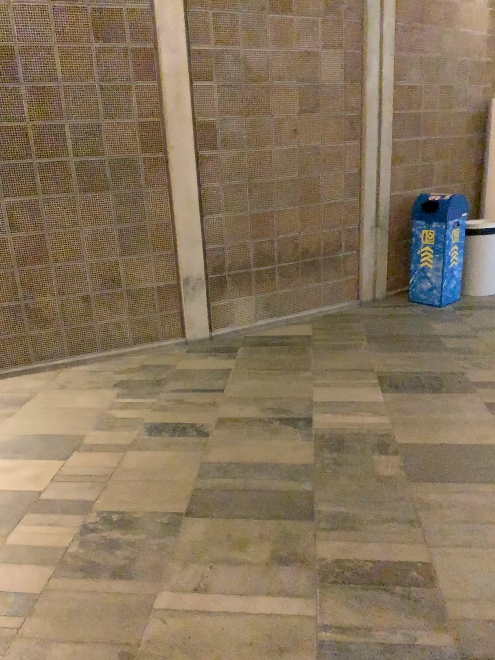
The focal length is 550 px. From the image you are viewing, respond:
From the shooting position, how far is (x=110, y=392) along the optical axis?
3.86 m

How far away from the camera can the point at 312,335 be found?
15.5 feet

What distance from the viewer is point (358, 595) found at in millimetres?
2014

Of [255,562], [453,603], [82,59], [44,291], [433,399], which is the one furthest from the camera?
[44,291]

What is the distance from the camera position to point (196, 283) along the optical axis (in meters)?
4.66

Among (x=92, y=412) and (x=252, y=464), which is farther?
(x=92, y=412)

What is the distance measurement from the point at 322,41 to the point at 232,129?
1123 mm

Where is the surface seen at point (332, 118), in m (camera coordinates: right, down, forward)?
(0.77, -1.82, 4.88)

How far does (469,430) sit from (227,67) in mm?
3216

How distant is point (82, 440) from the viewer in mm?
3223

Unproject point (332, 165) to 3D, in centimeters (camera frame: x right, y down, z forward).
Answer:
(79, -144, 499)

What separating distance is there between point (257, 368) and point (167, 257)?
1198 millimetres

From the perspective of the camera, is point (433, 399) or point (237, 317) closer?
point (433, 399)

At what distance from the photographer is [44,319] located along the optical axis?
4.25 meters

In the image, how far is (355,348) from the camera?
4391 mm

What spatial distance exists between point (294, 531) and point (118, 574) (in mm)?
746

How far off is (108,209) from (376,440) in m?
2.63

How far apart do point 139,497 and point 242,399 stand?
1.15 m

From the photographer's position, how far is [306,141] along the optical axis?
15.8 feet

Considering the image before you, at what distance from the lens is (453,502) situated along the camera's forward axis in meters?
2.48

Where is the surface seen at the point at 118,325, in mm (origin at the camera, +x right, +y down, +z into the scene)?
(-1053, 17, 4504)

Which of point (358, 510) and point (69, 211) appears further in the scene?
point (69, 211)

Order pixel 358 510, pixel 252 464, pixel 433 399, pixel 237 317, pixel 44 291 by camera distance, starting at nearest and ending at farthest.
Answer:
pixel 358 510, pixel 252 464, pixel 433 399, pixel 44 291, pixel 237 317
